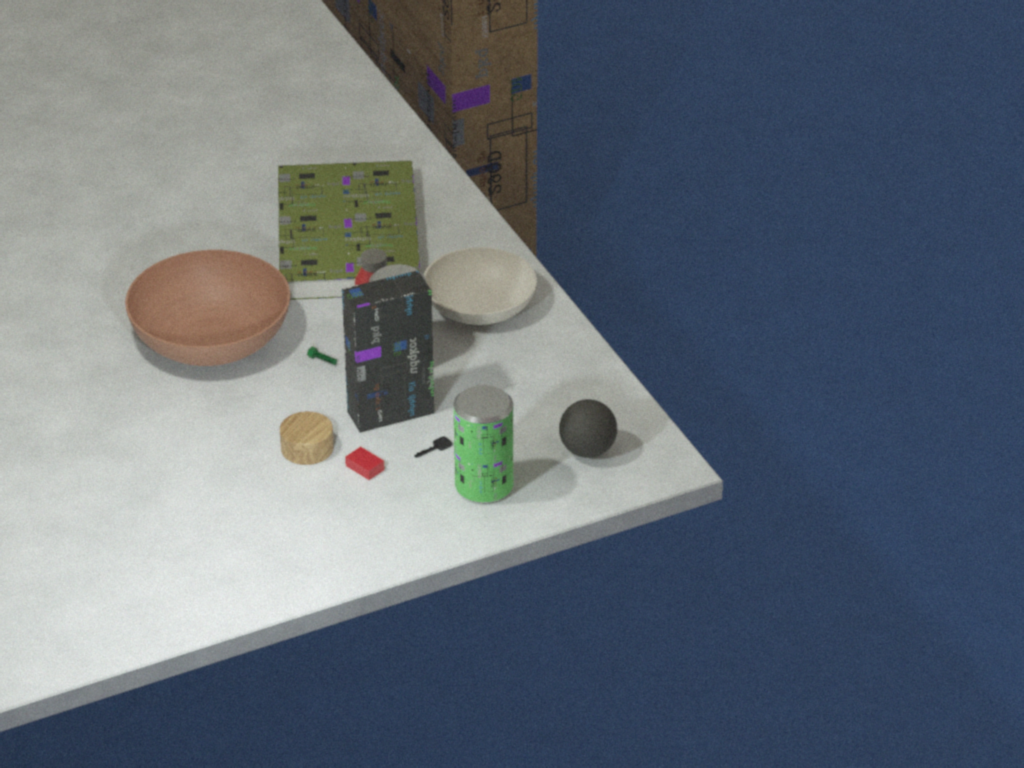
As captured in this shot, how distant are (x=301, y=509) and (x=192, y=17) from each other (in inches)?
41.91

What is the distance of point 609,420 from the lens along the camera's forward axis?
11.151 feet

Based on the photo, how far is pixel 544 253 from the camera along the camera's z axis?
535.7cm

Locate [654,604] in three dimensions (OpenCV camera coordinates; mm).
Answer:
(218, 338, 4635)

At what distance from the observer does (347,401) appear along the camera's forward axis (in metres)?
3.483

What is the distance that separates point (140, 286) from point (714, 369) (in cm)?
168.6

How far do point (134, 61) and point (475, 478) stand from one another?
103.7 centimetres

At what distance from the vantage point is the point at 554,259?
5343 mm

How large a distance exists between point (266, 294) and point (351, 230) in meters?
0.166

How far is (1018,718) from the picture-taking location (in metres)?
4.439

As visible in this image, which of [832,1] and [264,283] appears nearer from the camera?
[264,283]

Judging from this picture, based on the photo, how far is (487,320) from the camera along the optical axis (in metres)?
3.591

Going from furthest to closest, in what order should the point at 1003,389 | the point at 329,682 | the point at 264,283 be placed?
the point at 1003,389 → the point at 329,682 → the point at 264,283

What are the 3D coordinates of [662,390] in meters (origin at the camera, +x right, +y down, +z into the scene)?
(0.251, 0.011, 5.050)

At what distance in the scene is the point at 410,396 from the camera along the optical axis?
11.366 feet

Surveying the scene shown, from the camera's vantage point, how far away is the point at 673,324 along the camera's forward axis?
17.037ft

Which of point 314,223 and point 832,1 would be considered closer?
point 314,223
